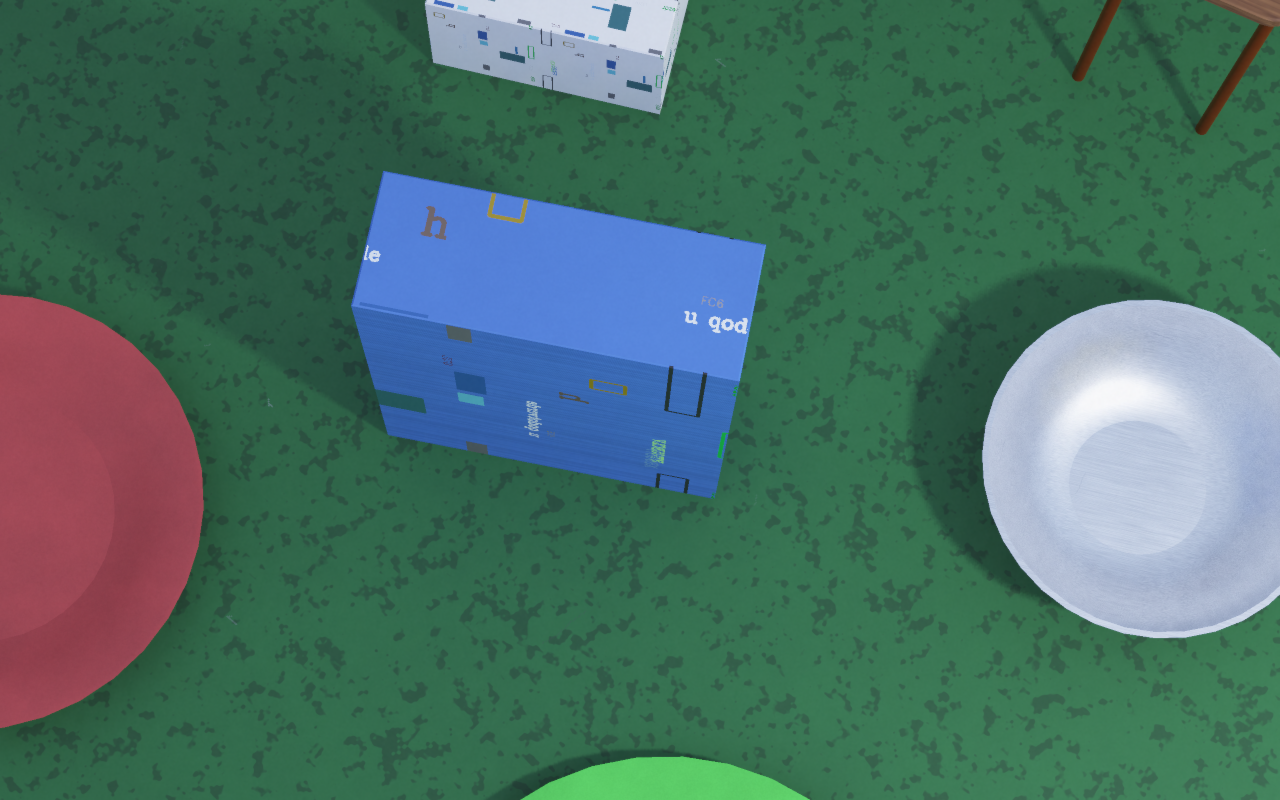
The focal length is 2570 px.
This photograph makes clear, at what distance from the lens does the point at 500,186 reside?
1.36 m

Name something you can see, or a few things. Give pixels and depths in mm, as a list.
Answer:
- box (554, 332): 1112 mm

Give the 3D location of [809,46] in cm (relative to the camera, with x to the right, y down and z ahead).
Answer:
(9.2, -19.1, 138.9)

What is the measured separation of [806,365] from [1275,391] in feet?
0.79

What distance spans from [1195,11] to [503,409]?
45.9 centimetres

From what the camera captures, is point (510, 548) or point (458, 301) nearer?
point (458, 301)

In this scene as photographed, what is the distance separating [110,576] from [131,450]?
0.07 m

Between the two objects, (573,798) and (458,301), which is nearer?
(458,301)

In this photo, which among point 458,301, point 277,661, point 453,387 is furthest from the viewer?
point 277,661

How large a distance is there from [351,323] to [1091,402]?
1.271 feet

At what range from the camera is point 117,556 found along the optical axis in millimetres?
1300

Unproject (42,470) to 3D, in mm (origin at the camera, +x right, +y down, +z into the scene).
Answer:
(-306, 36, 1313)

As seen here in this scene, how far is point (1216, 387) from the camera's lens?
1.32 m

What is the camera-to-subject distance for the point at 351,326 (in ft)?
4.40

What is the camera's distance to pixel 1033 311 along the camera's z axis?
1352 mm

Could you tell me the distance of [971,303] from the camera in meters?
1.35

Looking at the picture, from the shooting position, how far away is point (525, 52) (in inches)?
52.68

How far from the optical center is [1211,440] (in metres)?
1.33
